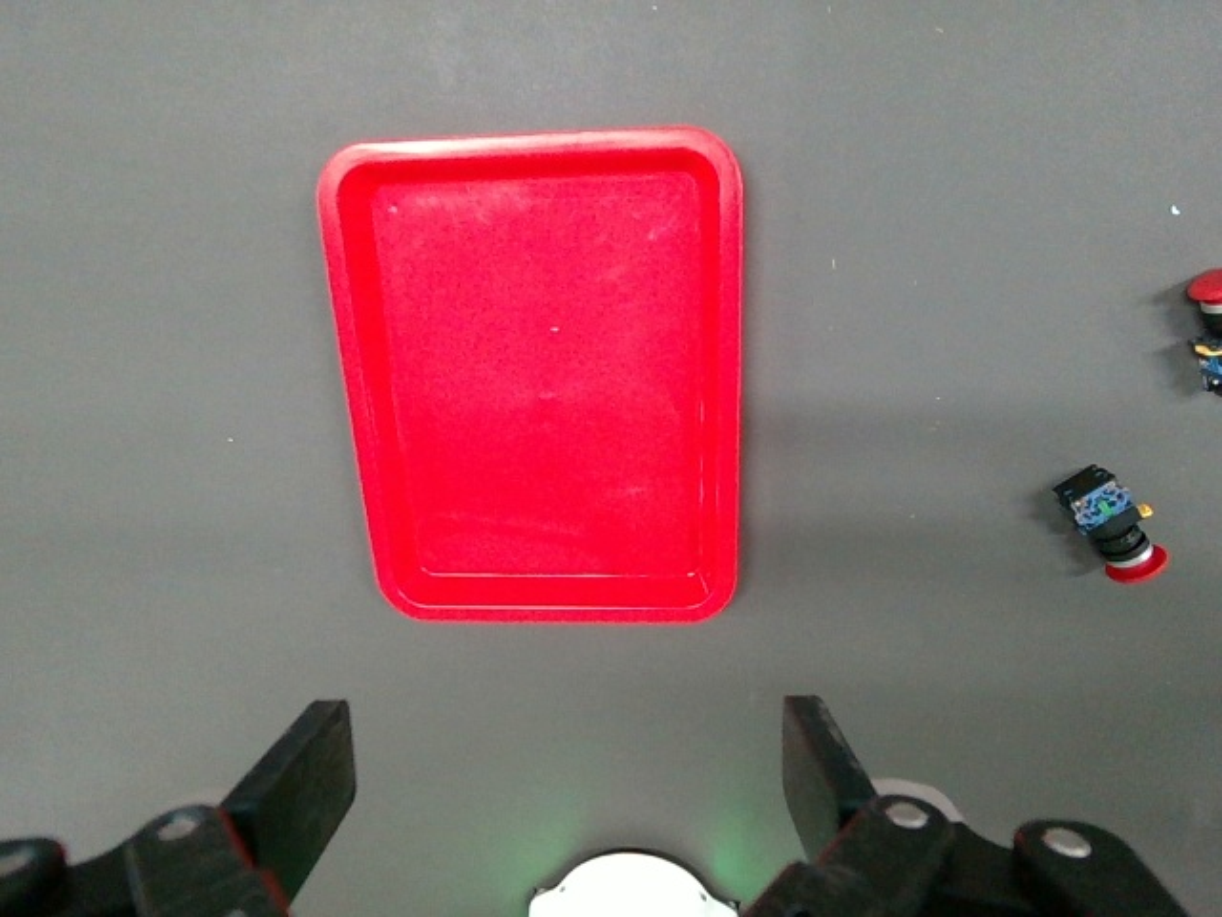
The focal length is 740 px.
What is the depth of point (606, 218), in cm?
47.9
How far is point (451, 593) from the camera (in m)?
0.563
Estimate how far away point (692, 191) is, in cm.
46.8
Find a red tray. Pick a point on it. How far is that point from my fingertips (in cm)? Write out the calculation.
Where the fingertips would meet: pixel (570, 746), depth ≈ 16.4 cm
Red tray: pixel (537, 291), depth ≈ 49.7 cm
Forward = object depth - fingertip depth = 49.7 - 16.4 = 33.3 cm
Right of the fingertips ≈ -4.3 cm
Down from the fingertips ≈ -18.0 cm
Straight-line distance = sqrt(forward^2 + right^2 + down^2) = sqrt(33.3^2 + (-4.3)^2 + (-18.0)^2) = 38.1 cm
